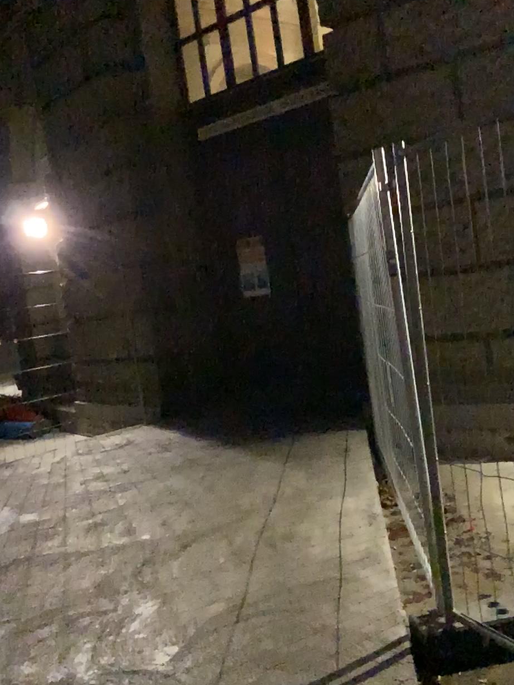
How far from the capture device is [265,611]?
3773 millimetres

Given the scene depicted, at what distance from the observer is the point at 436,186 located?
10.4 feet

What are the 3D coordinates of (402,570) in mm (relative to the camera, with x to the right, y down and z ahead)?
(655, 1022, 3983)

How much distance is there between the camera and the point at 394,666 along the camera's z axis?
3181mm

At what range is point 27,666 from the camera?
3.57 metres

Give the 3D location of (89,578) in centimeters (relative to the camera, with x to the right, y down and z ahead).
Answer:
(-83, 118, 448)

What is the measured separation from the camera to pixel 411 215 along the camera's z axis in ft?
10.9

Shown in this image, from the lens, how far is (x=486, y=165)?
9.42ft

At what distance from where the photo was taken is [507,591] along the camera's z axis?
11.8 feet

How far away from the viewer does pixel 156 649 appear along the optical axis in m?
3.55

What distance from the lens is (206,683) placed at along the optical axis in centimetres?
322

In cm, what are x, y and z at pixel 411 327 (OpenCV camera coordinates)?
(60, -6, 346)
